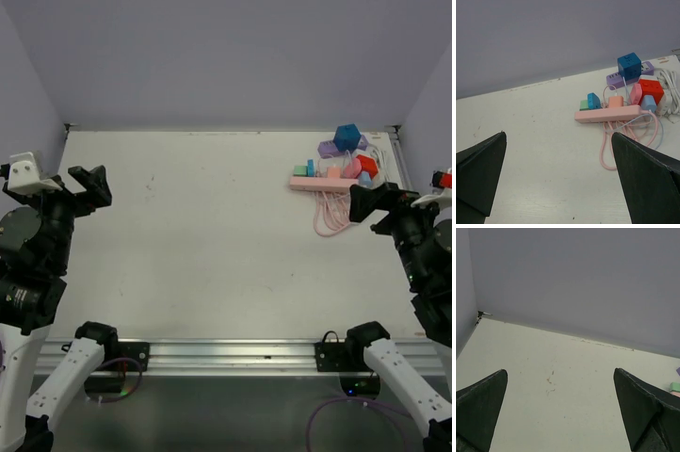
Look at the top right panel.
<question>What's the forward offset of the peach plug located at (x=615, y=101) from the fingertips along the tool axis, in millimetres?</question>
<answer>292 millimetres forward.</answer>
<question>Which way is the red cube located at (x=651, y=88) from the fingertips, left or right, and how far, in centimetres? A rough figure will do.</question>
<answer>Should be 25 centimetres to the right.</answer>
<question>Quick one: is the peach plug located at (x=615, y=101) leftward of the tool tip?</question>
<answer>no</answer>
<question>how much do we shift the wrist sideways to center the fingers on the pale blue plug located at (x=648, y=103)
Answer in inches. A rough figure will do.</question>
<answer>About 9 inches to the right.</answer>
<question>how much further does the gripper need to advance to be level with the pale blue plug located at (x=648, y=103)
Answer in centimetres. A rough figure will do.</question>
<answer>The pale blue plug located at (x=648, y=103): 25 centimetres.</answer>
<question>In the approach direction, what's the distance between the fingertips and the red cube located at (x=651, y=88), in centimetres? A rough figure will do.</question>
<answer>About 30 centimetres along the axis.</answer>
